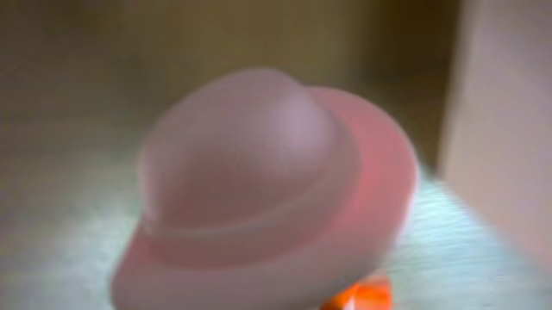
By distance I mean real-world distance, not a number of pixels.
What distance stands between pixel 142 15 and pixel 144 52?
2.0 centimetres

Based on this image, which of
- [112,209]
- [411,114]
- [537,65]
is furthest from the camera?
[112,209]

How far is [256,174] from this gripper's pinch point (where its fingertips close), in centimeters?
9.2

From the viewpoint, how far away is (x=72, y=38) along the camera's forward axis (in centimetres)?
16.5

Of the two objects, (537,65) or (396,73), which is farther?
(396,73)

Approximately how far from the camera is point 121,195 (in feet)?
0.680

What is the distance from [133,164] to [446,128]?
22.1 centimetres

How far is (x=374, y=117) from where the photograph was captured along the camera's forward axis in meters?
0.189

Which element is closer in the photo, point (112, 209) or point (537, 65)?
point (537, 65)

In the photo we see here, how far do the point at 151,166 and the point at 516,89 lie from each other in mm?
216

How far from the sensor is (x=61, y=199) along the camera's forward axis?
0.207 metres

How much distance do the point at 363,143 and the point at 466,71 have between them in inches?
2.96

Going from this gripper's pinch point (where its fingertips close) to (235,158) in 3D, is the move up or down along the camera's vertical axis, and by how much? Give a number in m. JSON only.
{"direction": "up", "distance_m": 0.032}

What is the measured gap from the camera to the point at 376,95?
7.25 inches

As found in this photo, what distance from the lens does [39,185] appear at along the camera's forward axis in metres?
0.202

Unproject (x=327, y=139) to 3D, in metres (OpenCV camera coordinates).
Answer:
(0.033, -0.010, 0.186)

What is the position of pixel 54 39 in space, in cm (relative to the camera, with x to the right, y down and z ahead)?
(-13.3, -6.9, 16.5)

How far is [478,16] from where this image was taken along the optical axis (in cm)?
15.9

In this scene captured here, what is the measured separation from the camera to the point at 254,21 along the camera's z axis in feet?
0.541

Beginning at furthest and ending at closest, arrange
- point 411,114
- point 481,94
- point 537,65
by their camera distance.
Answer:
point 411,114, point 481,94, point 537,65

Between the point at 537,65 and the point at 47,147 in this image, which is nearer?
the point at 537,65

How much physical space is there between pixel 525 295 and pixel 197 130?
0.334 metres

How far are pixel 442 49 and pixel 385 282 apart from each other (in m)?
0.196

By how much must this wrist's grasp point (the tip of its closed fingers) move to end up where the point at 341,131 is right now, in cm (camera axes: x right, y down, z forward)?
(4.3, -5.0, 9.2)

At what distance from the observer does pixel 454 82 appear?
18.1 centimetres

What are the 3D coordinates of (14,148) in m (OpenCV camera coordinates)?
(-0.181, -0.005, 0.190)

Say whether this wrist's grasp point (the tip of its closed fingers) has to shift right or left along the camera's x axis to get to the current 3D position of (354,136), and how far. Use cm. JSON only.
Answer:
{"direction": "right", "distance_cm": 5.3}
